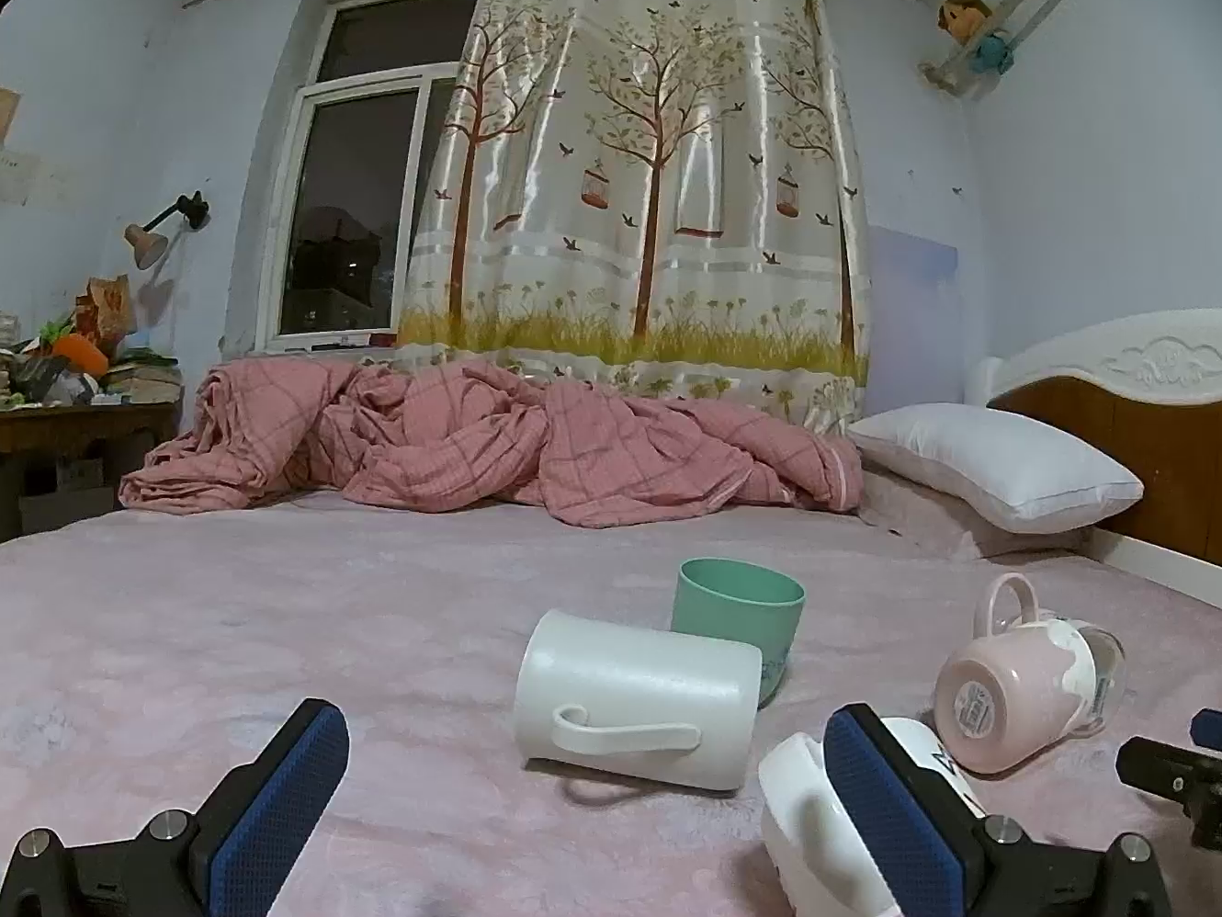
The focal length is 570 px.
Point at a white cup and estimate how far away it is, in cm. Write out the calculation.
Pixel: (607, 696)
Endpoints: (518, 680), (753, 720)
Apparent size = √((753 − 518)² + (720 − 680)²) = 238 px
Actual size ≈ 10.9 cm
Depth = focal length × actual size / apparent size = 570 × 10.9 / 238 = 26.1 cm
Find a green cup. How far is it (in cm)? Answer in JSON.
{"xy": [734, 601], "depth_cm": 33.7}
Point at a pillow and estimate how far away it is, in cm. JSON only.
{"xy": [1031, 477], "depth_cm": 70.4}
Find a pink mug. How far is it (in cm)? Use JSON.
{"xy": [1015, 688], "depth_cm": 23.4}
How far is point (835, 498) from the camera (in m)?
1.15
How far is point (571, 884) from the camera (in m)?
0.19
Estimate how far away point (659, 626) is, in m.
0.51
